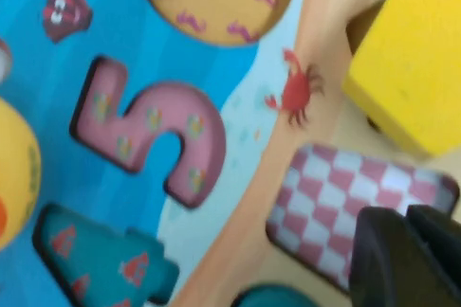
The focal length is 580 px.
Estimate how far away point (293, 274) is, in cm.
11.8
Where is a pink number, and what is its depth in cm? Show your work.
Pixel: (170, 106)
Edges: (127, 170), (179, 83)
Size in the image = sqrt((179 - 127)**2 + (170 - 83)**2) = 101 px
Physical size ~ 2.2 cm
Distance = focal length * physical size / size in the image = 580 * 2.2 / 101 = 12.6 cm
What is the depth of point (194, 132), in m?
0.120
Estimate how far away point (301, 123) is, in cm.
11.4
